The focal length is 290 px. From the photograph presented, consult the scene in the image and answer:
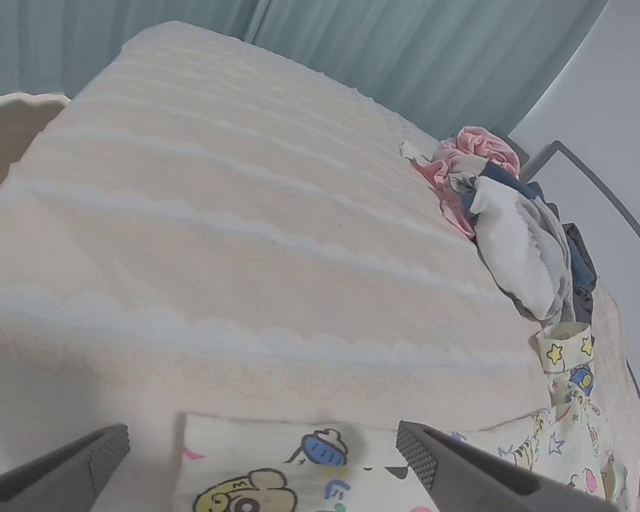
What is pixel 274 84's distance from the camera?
0.476 meters

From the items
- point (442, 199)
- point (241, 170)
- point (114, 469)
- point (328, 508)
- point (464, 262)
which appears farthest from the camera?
point (442, 199)

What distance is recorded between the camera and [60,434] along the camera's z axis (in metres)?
0.057

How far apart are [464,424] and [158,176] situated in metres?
0.253

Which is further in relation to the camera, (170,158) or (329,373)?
(170,158)

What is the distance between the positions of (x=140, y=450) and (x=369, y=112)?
32.03 inches

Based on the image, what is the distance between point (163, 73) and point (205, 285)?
1.132 ft

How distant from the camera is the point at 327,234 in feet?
0.708

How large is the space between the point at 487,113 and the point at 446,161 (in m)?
1.545

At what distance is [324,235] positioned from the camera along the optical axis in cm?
21.4

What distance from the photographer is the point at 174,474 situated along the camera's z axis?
6.9 cm

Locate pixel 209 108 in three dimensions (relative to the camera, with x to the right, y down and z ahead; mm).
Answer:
(-112, -162, 278)

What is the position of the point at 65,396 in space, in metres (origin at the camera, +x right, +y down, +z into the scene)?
(-0.085, 0.047, 0.066)

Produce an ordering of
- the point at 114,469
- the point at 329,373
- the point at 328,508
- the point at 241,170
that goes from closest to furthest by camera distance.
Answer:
1. the point at 114,469
2. the point at 328,508
3. the point at 329,373
4. the point at 241,170

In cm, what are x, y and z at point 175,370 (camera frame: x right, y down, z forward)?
(-5.5, 4.4, 9.5)

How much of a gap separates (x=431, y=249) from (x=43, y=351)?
322mm

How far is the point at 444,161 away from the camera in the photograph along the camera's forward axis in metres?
0.535

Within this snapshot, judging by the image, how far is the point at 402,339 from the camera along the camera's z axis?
181 mm

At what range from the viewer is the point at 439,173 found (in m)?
0.496

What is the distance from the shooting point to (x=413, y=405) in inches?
5.78

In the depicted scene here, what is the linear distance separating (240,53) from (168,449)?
741mm

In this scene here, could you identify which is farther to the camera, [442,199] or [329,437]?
[442,199]

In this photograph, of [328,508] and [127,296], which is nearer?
[328,508]
